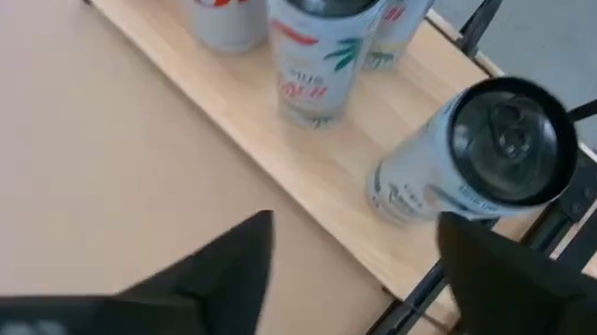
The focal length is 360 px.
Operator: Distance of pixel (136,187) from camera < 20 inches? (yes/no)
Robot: yes
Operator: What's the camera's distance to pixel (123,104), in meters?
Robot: 0.355 meters
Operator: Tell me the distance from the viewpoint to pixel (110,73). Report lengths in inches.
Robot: 14.3 inches
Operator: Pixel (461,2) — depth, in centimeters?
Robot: 139.0 centimeters
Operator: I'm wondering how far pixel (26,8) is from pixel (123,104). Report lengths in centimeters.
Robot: 15.1 centimeters
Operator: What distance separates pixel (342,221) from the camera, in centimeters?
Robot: 28.4 centimeters
